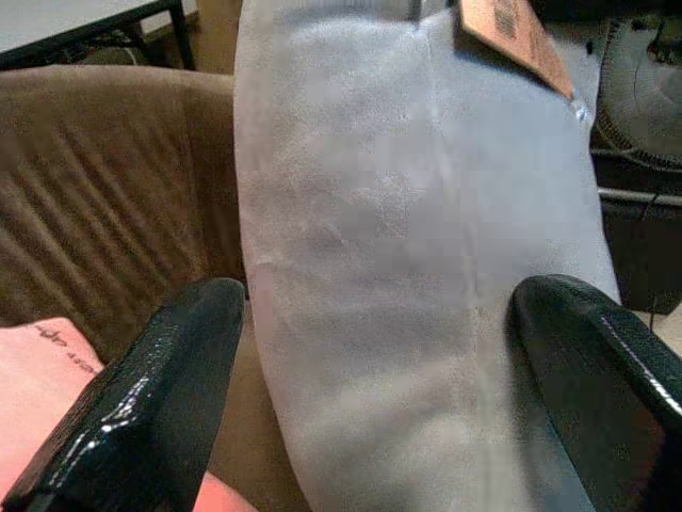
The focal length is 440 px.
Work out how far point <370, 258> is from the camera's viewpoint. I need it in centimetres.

10.4 cm.

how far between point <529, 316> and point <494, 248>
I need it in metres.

0.017 m.

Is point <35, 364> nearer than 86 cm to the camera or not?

Yes.

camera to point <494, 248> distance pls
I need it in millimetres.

101 mm.

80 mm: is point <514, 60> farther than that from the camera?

Yes.

